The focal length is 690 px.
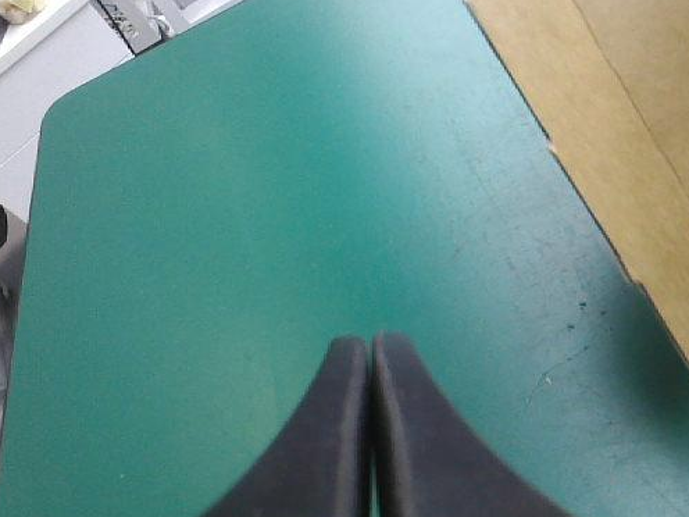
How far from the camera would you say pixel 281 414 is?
0.392 m

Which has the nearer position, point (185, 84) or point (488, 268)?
point (488, 268)

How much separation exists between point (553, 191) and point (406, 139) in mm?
115

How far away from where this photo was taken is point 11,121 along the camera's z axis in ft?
5.010

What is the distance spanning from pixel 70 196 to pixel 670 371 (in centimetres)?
47.8

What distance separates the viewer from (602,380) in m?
0.332

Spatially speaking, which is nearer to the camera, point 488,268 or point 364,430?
point 364,430

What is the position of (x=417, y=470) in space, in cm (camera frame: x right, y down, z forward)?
(0.8, 2.3, 7.8)

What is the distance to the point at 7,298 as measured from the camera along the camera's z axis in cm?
193.8

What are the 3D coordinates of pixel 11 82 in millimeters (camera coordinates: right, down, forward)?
(-713, -379, 1479)

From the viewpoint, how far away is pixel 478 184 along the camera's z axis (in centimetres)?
42.5

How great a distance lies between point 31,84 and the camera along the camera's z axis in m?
1.504

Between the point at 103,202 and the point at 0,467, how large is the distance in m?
0.210

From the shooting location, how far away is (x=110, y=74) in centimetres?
67.3

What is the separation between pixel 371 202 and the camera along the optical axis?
451 millimetres

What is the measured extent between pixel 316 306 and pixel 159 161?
225 millimetres

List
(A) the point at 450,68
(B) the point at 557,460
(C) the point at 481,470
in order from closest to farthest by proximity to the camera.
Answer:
1. (C) the point at 481,470
2. (B) the point at 557,460
3. (A) the point at 450,68

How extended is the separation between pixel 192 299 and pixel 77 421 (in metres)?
0.102

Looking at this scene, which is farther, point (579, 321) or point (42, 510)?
point (42, 510)

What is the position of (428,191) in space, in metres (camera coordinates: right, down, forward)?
(0.054, -0.043, 0.437)

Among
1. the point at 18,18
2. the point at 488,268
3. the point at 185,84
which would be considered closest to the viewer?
the point at 488,268

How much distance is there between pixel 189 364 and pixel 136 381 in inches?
1.52

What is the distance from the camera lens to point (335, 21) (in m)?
0.579
